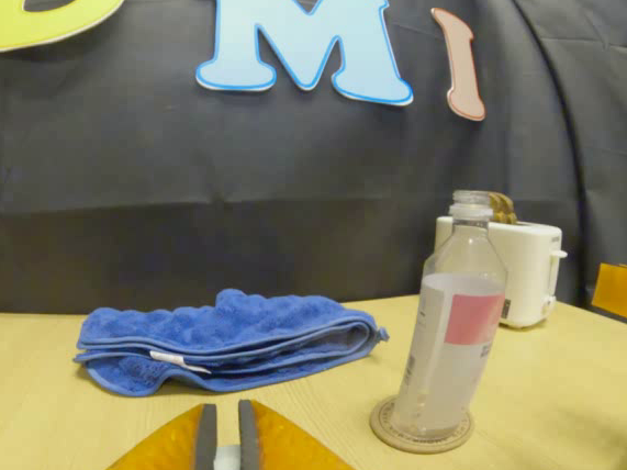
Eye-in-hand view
Along the viewing direction, how far away is the point at (76,187)? Give it in meters. Number only.
Answer:
0.407
Along the viewing direction, how far away is the point at (425,469)? Give it in meters. Number only.
Answer:
0.193
Along the viewing direction, how far away is the point at (46,454)? Give it in meters. Number only.
Answer:
0.153
Along the viewing direction, how far away is the point at (241,263)? Give it in meters. Number only.
Answer:
0.515
Along the viewing direction, how far away is the point at (334,234)? Give it in meters. Number only.
Answer:
0.567
Along the viewing direction, how far away is the point at (412,320)? Give it in meters. Number only.
Answer:
0.519
Quick one: depth of the point at (313,107)? Give it in meters. Number only.
Answer:
0.533
